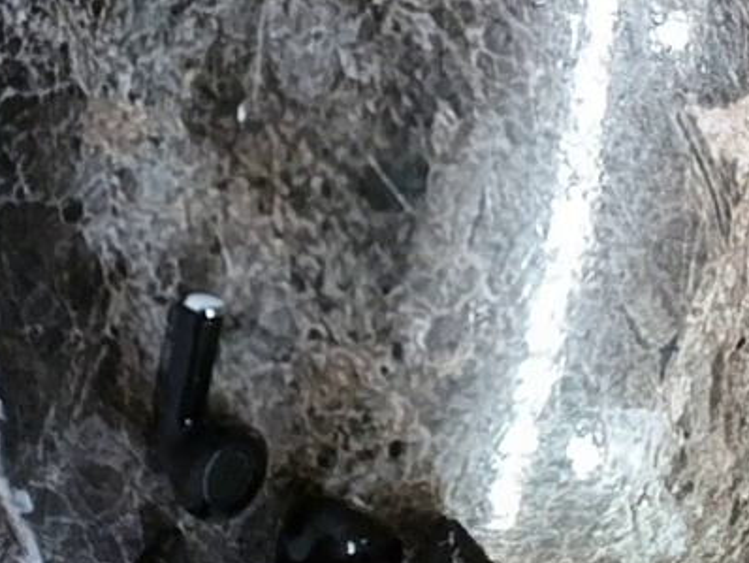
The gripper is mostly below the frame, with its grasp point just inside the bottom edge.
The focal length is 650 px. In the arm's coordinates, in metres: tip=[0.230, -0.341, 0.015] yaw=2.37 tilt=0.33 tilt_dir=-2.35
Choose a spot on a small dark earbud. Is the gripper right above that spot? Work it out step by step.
Small dark earbud: at (217, 464)
Where the gripper would land: (310, 553)
Error right in the picture ≈ -0.013 m
Error up in the picture ≈ 0.018 m
Picture right, in the arm's axes = (cos(yaw), sin(yaw)) = (cos(2.37), sin(2.37)) = (-0.717, 0.697)
Picture up, in the arm's axes = (-sin(yaw), cos(yaw)) = (-0.697, -0.717)
Move = error right × picture right + error up × picture up = -0.013 × (-0.717, 0.697) + 0.018 × (-0.697, -0.717) = (-0.003, -0.022) m
Goal = tip + move = (0.230, -0.341) + (-0.003, -0.022) = (0.227, -0.363) m
Distance to move = √((-0.003)² + (-0.022)²) = 0.022 m
Lined up (within 0.02 m)? 0.022 ≥ 0.02, so no
